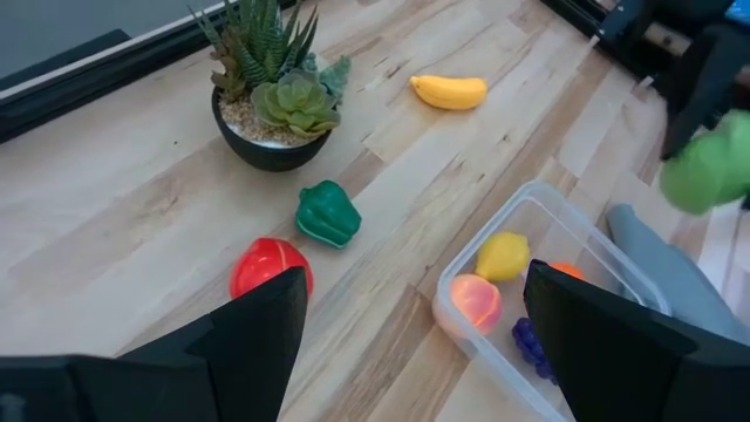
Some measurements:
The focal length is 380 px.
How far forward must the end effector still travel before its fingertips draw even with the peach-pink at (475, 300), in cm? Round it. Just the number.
17
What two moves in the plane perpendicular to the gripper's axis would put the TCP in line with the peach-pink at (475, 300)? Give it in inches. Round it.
3 to the right, 4 down
